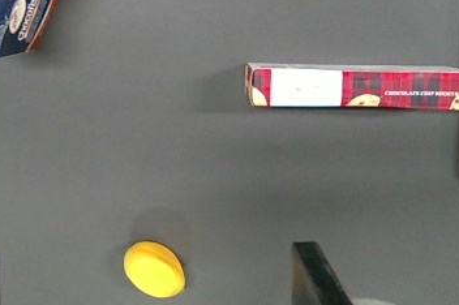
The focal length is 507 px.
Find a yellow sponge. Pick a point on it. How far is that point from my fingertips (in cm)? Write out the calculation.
Where the fingertips would meet: at (139, 244), depth ≈ 16.3 cm
Yellow sponge: at (153, 270), depth ≈ 61.3 cm
Ahead = object depth - fingertip depth = 61.3 - 16.3 = 45.0 cm
Right of the fingertips ≈ -1.7 cm
Down from the fingertips ≈ 17.6 cm
Total distance = √(ahead² + right² + down²) = √(45.0² + (-1.7)² + 17.6²) = 48.3 cm
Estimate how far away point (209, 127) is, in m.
0.616
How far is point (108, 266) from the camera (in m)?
0.649
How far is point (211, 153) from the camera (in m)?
0.621
